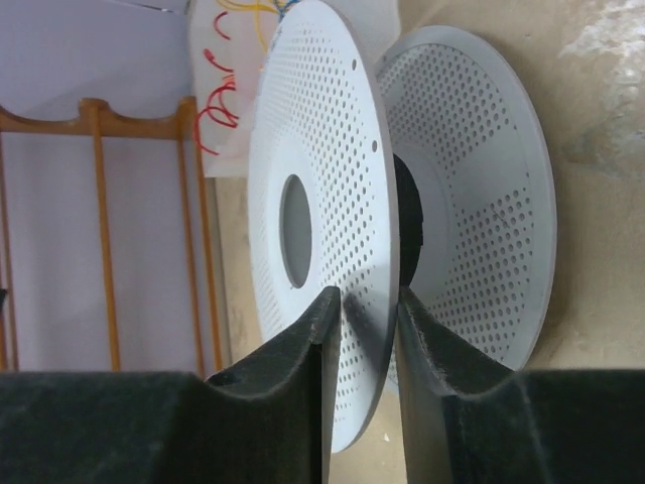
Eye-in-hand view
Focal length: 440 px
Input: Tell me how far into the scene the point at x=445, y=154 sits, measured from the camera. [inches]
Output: 8.2 inches
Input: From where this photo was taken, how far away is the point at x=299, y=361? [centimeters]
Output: 8.3 centimeters
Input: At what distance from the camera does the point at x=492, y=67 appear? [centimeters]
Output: 17.5 centimeters
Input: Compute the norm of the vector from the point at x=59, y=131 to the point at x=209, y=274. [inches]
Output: 14.4 inches
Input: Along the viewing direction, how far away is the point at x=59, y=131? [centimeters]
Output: 77.6 centimeters
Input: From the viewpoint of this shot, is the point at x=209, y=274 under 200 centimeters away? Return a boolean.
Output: true
